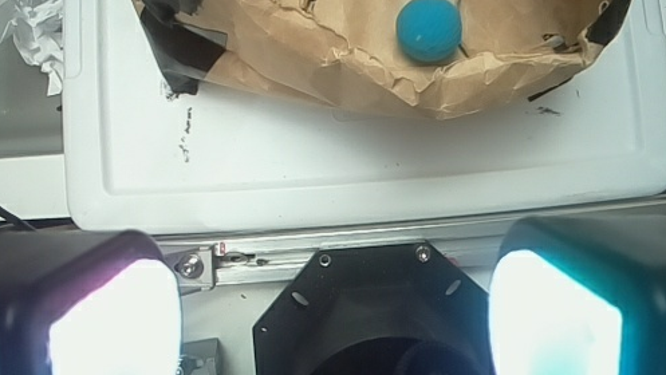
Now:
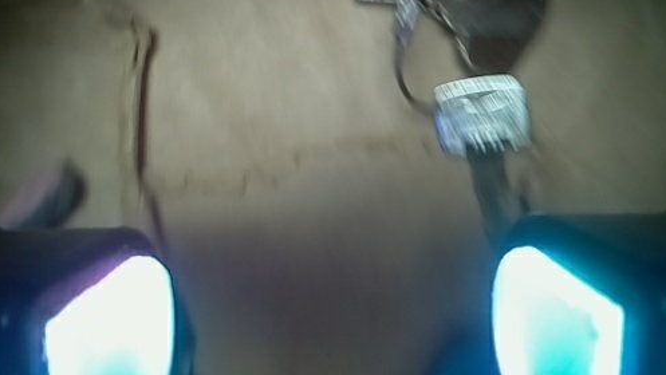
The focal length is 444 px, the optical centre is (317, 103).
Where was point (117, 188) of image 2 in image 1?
out of view
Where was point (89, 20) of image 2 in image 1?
out of view
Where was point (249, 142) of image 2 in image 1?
out of view
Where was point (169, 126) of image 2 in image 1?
out of view
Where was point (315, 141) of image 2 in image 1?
out of view
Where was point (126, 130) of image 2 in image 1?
out of view
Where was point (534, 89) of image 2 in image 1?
out of view
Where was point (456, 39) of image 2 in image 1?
out of view
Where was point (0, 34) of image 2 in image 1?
out of view
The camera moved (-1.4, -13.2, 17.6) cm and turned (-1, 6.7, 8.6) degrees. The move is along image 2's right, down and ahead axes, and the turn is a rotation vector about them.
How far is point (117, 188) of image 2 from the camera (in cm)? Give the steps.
Same point in image 1: out of view, so can't triangulate
Estimated depth ≈ 11.5 cm
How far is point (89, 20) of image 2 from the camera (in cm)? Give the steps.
Same point in image 1: out of view, so can't triangulate
Estimated depth ≈ 11.8 cm
